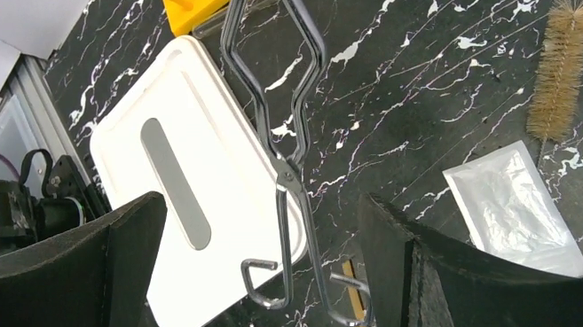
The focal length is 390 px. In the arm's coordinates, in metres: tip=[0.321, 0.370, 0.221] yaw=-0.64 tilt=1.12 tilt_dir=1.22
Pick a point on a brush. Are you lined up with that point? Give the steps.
Brush: at (572, 13)
Where the gripper would land if lowered straight down: (392, 209)
Gap right in the picture ≈ 0.133 m
Gap up in the picture ≈ 0.123 m
Picture right, in the arm's axes = (cos(yaw), sin(yaw)) = (cos(-0.64), sin(-0.64)) = (0.802, -0.597)
Picture up, in the arm's axes = (-sin(yaw), cos(yaw)) = (0.597, 0.802)
Move = gap right × picture right + gap up × picture up = 0.133 × (0.802, -0.597) + 0.123 × (0.597, 0.802) = (0.180, 0.019) m
Goal = tip + move = (0.321, 0.370) + (0.180, 0.019) = (0.501, 0.389) m
Length of the move = √(0.180² + 0.019²) = 0.181 m
Lined up (within 0.02 m)? 0.181 ≥ 0.02, so no
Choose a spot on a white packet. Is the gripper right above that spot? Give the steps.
White packet: at (520, 232)
Where the gripper would land if lowered straight down: (392, 209)
Gap right in the picture ≈ 0.090 m
Gap up in the picture ≈ -0.019 m
Picture right, in the arm's axes = (cos(yaw), sin(yaw)) = (cos(-0.64), sin(-0.64)) = (0.802, -0.597)
Picture up, in the arm's axes = (-sin(yaw), cos(yaw)) = (0.597, 0.802)
Move = gap right × picture right + gap up × picture up = 0.090 × (0.802, -0.597) + (-0.019) × (0.597, 0.802) = (0.061, -0.069) m
Goal = tip + move = (0.321, 0.370) + (0.061, -0.069) = (0.382, 0.301) m
Length of the move = √(0.061² + (-0.069)²) = 0.092 m
Lined up (within 0.02 m)? 0.092 ≥ 0.02, so no
